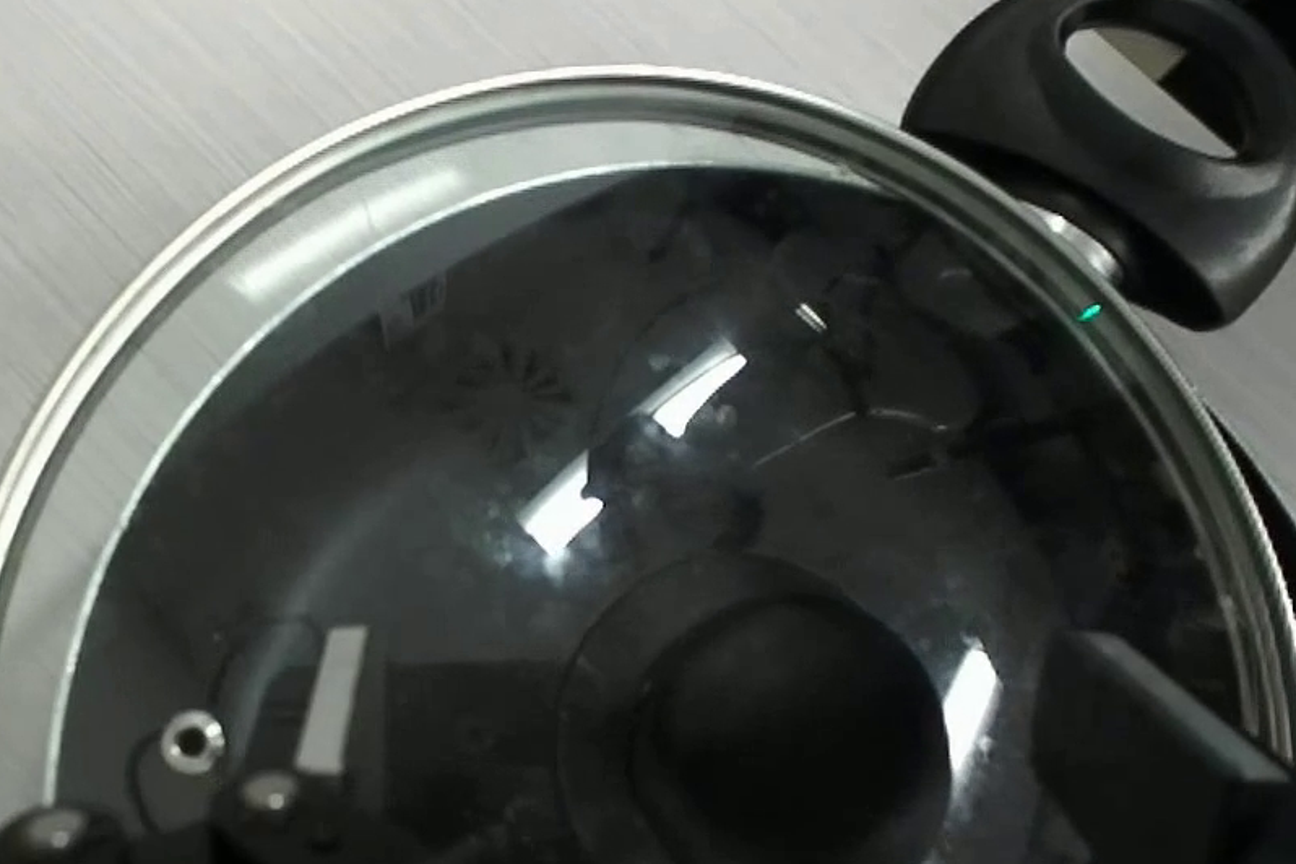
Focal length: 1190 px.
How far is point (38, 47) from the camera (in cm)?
36.7
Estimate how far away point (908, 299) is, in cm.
23.9
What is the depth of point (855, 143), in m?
0.232
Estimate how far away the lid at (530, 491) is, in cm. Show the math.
Real span ≈ 23.1 cm
Edges: (11, 470), (1256, 522)
Span in the image = sqrt((1256 - 11)^2 + (522 - 470)^2) = 1246 px
Distance = focal length * real span / span in the image = 1190 * 23.1 / 1246 = 22.1 cm
